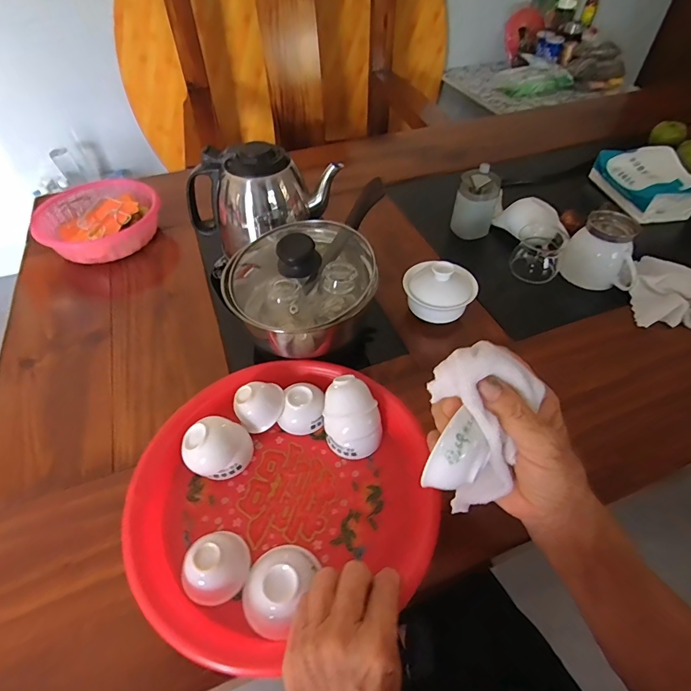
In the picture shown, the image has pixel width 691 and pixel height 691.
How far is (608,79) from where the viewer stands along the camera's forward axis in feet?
4.359

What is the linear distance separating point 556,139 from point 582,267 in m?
0.523

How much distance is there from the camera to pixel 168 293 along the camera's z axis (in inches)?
21.37

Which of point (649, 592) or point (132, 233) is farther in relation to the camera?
point (132, 233)

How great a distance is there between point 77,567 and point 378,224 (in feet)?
1.765

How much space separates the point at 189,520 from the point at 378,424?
0.188 metres

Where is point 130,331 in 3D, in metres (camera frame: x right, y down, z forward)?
(-0.262, -0.017, 0.500)

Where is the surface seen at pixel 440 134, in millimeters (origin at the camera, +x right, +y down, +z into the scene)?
(193, -430, 838)

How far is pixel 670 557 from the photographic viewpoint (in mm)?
1095

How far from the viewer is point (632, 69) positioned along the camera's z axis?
5.947 feet

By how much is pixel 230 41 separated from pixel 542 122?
104.6 centimetres

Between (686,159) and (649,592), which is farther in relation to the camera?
(686,159)

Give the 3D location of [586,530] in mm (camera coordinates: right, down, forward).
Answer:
(156, 120, 266)

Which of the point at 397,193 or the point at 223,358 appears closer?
the point at 223,358

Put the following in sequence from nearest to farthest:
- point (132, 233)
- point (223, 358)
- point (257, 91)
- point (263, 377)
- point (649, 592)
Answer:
point (649, 592), point (263, 377), point (223, 358), point (132, 233), point (257, 91)

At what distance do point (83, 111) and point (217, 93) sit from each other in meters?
0.531

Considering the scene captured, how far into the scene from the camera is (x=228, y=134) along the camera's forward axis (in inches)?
59.36

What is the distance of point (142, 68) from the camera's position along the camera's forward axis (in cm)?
130.3

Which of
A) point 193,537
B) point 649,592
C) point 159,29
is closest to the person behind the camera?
point 649,592

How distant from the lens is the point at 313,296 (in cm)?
46.8

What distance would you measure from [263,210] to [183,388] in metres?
0.238

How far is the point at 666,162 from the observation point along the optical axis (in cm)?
64.9

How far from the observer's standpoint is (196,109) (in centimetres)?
131.1
